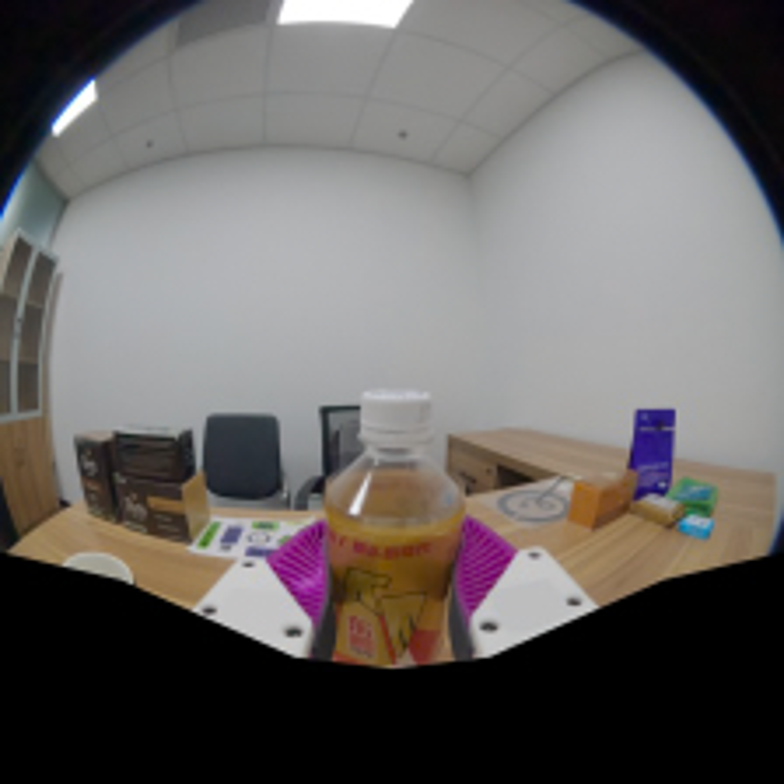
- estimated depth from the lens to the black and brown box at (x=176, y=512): 0.334m.
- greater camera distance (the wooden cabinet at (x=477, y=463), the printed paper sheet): The wooden cabinet.
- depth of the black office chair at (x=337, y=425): 1.322m.
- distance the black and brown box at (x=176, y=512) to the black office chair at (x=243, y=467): 1.000m.
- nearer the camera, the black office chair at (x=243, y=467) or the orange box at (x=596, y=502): The orange box.
